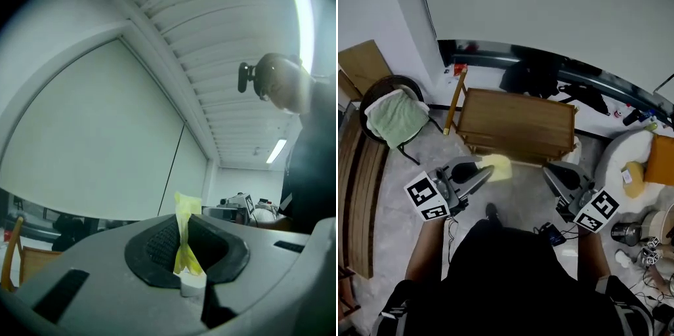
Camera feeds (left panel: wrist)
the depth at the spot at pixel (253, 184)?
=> 276.7 centimeters
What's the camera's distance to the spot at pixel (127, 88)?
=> 88.1 centimeters
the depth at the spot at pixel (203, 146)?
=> 258.8 centimeters
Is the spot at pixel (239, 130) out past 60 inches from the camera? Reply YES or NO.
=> YES
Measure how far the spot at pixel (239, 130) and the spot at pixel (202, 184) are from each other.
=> 184.0 centimeters
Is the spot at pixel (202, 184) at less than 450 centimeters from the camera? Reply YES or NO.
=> YES
